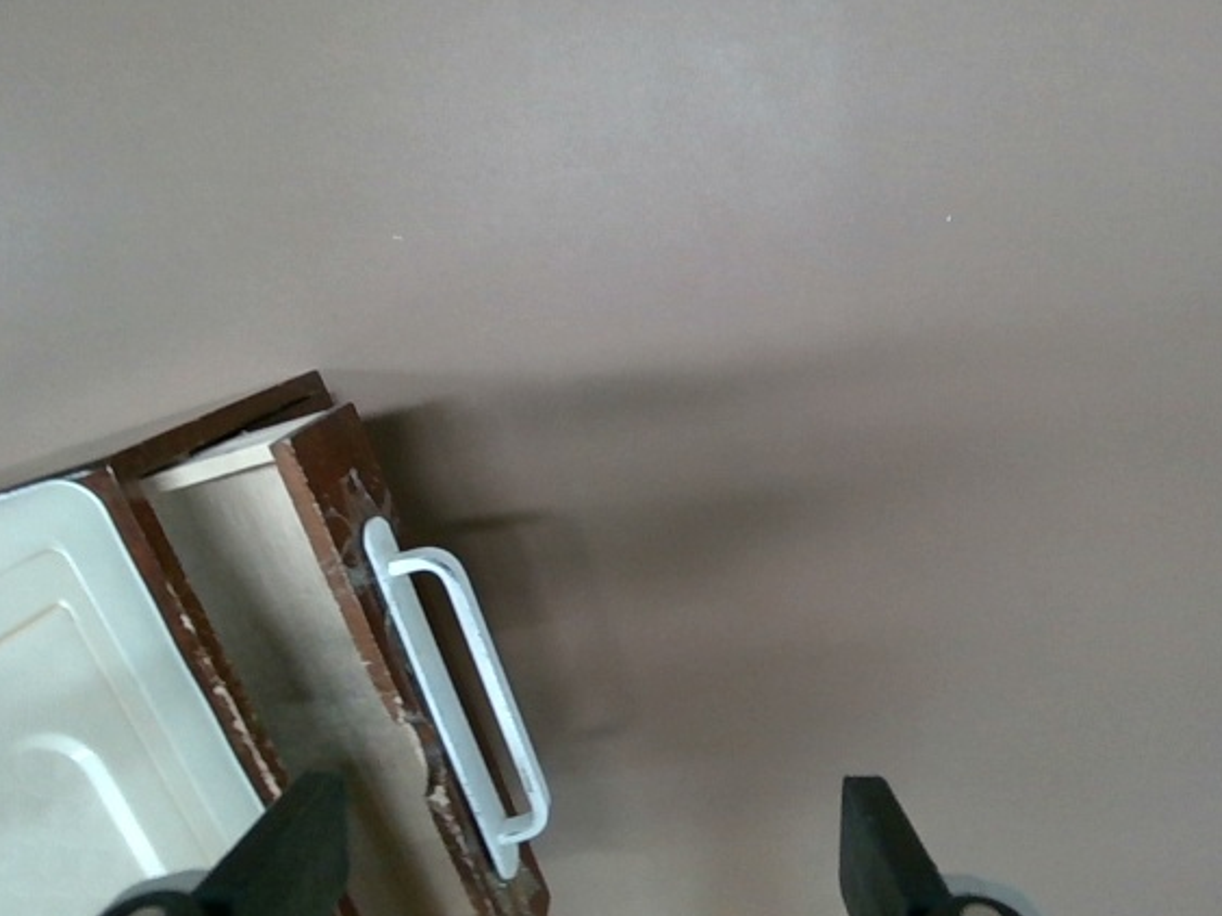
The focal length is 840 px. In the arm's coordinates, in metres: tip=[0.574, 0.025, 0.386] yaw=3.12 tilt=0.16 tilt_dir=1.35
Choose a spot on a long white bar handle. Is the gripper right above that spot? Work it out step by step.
Long white bar handle: pixel (504, 832)
Going straight down, the gripper lands at: (645, 365)
Offset right in the picture ≈ -0.073 m
Offset up in the picture ≈ -0.217 m
Picture right, in the arm's axes = (cos(yaw), sin(yaw)) = (cos(3.12), sin(3.12)) = (-1.000, 0.022)
Picture up, in the arm's axes = (-sin(yaw), cos(yaw)) = (-0.022, -1.000)
Move = offset right × picture right + offset up × picture up = -0.073 × (-1.000, 0.022) + (-0.217) × (-0.022, -1.000) = (0.078, 0.215) m
Target = tip + move = (0.574, 0.025) + (0.078, 0.215) = (0.652, 0.240) m
Length of the move = √(0.078² + 0.215²) = 0.229 m
Lined up (within 0.02 m)? 0.229 ≥ 0.02, so no
